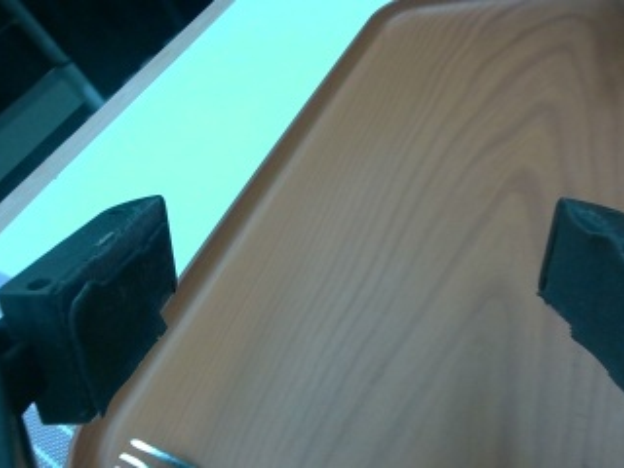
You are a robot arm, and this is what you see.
point (439, 305) z distance from camera	0.166 m
point (353, 158) or point (182, 369) nearer camera	point (182, 369)
measured distance point (61, 338) to point (353, 158)	0.195 m
